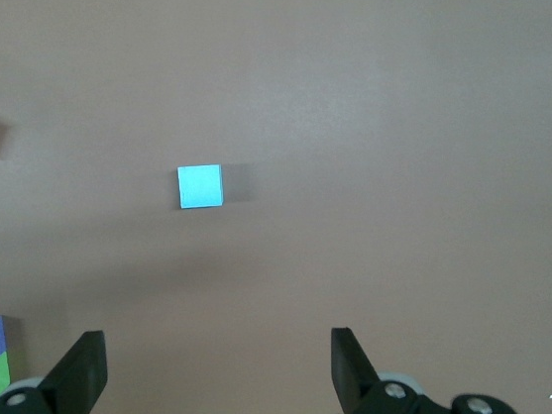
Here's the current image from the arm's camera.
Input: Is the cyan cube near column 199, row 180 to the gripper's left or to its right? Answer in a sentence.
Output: With respect to the fingers, the cyan cube near column 199, row 180 is located on the left.
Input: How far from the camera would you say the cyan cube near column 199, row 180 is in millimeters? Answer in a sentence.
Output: The distance from the camera to the cyan cube near column 199, row 180 is 547 millimetres.
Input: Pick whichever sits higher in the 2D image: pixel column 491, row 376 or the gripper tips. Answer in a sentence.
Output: The gripper tips are higher in the 2D image.
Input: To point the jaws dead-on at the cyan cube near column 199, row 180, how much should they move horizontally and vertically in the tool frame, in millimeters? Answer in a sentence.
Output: It's 50 millimetres to the left and 35 millimetres up in the gripper's frame.
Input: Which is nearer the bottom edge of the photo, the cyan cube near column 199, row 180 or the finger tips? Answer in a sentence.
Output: The finger tips are closer to the bottom edge than the cyan cube near column 199, row 180.
